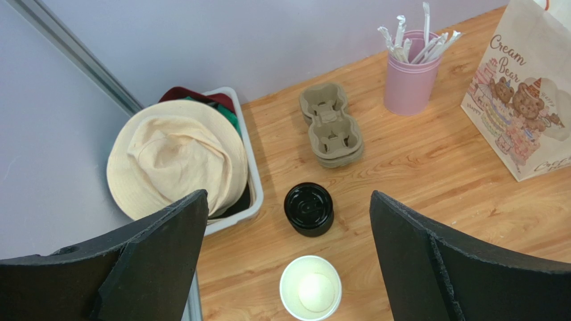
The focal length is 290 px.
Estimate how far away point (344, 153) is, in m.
0.593
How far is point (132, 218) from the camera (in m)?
0.533
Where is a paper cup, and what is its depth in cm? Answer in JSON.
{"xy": [310, 282], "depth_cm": 49.5}
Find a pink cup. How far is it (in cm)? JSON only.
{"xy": [411, 78], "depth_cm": 58.9}
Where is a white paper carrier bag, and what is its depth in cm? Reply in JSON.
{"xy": [516, 103], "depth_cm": 50.8}
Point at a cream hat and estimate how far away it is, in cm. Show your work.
Position in the image: (177, 155)
Opposite edges: (108, 162), (246, 156)
Size in the image = sqrt((246 - 108)**2 + (162 - 156)**2) = 138 px
Actual size ~ 25.7 cm
Distance from the camera = focal length * actual size / size in the image = 290 * 25.7 / 138 = 54.0 cm
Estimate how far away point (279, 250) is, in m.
0.596
